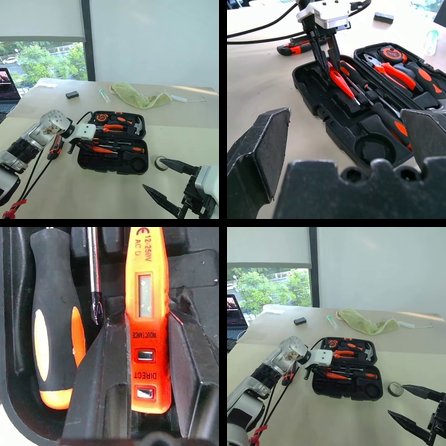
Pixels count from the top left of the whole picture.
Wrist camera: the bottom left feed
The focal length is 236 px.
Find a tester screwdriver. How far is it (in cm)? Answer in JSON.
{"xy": [145, 275], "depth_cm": 9.2}
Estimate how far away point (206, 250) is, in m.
0.119
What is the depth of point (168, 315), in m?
0.092
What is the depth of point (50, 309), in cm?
10.1
